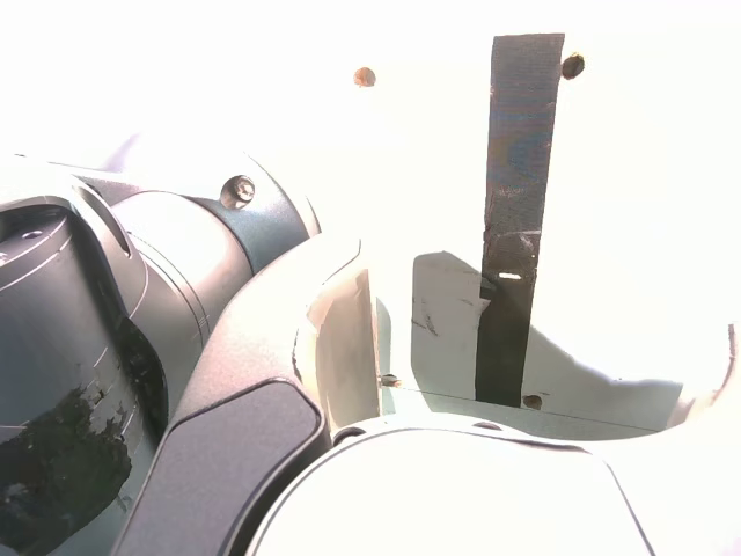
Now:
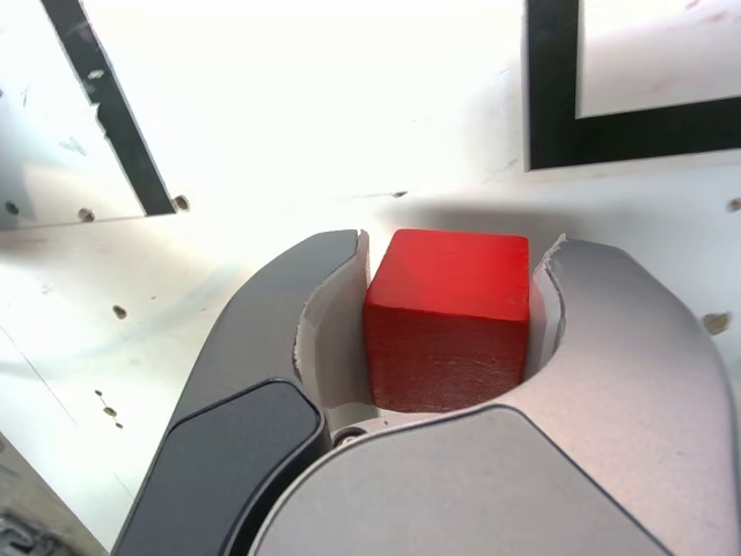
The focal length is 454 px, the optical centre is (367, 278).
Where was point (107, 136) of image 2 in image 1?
[478, 327]
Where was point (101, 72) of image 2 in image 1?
[516, 276]
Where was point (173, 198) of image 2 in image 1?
[524, 396]
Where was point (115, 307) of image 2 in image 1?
hidden
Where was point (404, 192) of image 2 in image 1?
out of view
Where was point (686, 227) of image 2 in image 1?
out of view
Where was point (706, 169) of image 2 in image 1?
out of view
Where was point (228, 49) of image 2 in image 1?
[713, 301]
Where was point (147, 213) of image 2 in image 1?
[478, 398]
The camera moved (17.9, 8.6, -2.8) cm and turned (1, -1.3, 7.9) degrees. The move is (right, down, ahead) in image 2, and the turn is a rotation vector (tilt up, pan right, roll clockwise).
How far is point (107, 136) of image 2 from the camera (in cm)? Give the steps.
In image 1: (478, 327)
Lens distortion: small
Corrected for the turn = (478, 327) rotated by (-1, 1.3, -7.9) degrees = (495, 319)
Disparity in x = 495 - 107 = 388 px
Pixels from centre = 495 - 367 = 128 px
Depth = (focal length · move right - pixels from centre · move ahead) / disparity = (454 · 17.9 - 128 · (-2.8)) / 388 = (8126.6 - (-358.4)) / 388 = 8485 / 388 = 21.9 cm
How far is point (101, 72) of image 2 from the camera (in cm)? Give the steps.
In image 1: (516, 276)
Lens distortion: small
Corrected for the turn = (516, 276) rotated by (-1, 1.3, -7.9) degrees = (526, 263)
Disparity in x = 526 - 101 = 425 px
Pixels from centre = 526 - 367 = 159 px
Depth = (focal length · move right - pixels from centre · move ahead) / disparity = (454 · 17.9 - 159 · (-2.8)) / 425 = (8126.6 - (-445.2)) / 425 = 8571.8 / 425 = 20.2 cm
